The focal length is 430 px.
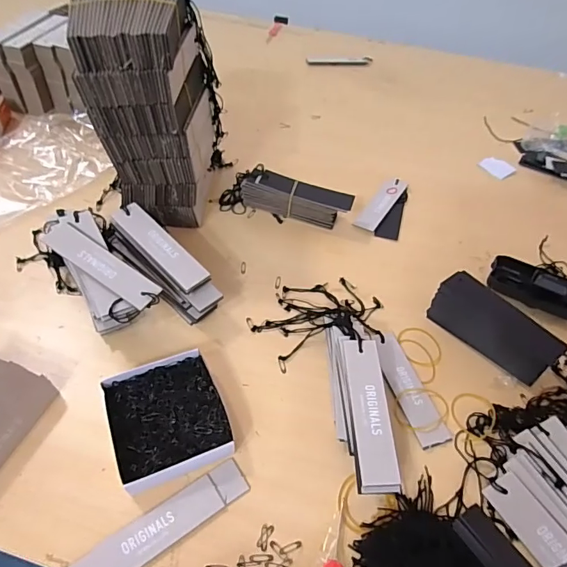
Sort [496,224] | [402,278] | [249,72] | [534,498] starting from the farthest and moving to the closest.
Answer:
[249,72] → [496,224] → [402,278] → [534,498]

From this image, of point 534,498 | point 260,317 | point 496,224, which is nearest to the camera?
point 534,498

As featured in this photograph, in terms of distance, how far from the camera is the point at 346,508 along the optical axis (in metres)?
0.359

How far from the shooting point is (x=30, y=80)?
669 millimetres

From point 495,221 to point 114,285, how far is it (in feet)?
1.667

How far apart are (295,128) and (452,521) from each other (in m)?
0.613

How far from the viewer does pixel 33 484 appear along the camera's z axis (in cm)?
36.0

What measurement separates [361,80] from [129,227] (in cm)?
62.3

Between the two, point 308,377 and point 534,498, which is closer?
point 534,498

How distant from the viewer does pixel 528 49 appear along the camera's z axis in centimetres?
120.1

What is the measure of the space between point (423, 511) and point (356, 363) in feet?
0.443

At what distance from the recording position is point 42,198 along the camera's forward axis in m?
0.592

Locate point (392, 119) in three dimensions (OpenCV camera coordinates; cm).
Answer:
(19.8, -29.5, 80.4)

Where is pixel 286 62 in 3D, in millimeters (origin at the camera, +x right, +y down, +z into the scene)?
(6, -436, 883)

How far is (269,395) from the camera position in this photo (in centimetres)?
42.5

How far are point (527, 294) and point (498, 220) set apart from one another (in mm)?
145

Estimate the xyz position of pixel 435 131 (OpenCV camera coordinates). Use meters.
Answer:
(0.270, -0.269, 0.787)

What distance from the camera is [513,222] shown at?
613 mm

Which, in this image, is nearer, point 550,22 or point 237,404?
point 237,404

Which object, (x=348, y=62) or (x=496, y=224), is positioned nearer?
(x=496, y=224)

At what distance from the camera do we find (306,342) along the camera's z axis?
0.462 metres

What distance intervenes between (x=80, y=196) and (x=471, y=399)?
1.778 ft

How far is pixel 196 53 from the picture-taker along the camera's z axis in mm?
513
